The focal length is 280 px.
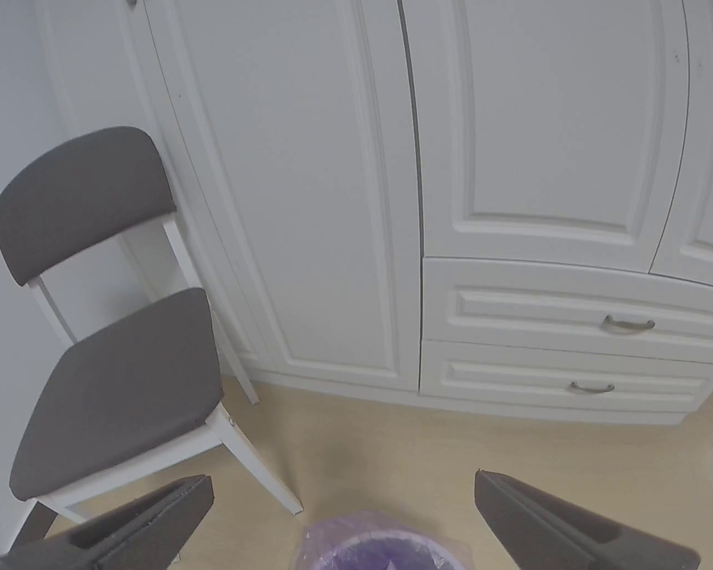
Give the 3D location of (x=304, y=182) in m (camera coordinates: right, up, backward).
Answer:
(-0.083, 0.169, -0.459)

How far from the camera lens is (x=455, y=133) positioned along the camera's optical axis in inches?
14.37

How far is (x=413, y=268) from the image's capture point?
19.45 inches

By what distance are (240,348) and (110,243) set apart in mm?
620

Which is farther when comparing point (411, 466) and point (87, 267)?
point (87, 267)

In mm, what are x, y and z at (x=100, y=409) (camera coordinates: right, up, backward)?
(-355, -157, -279)

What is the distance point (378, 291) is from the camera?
53.8cm

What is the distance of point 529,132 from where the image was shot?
335 mm

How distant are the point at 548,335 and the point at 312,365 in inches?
21.56

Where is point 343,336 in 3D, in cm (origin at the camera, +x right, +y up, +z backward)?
(-2.7, -11.4, -62.8)

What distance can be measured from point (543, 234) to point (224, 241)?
0.580 meters

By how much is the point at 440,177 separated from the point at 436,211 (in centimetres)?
5.1

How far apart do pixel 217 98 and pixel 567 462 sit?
1029 millimetres

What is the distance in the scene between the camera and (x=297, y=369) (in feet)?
2.435

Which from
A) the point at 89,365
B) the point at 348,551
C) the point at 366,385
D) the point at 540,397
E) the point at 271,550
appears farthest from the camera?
the point at 366,385

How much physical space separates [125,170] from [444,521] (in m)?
0.937

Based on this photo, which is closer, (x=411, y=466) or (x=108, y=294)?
(x=411, y=466)

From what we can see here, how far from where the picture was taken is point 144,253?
64.4cm

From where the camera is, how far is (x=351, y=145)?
1.344 ft

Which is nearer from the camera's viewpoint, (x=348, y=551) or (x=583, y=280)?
(x=348, y=551)

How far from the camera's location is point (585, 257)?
39.1 cm

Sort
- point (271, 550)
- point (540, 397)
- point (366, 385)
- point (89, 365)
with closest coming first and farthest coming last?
point (89, 365), point (271, 550), point (540, 397), point (366, 385)

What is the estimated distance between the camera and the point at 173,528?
5.1cm
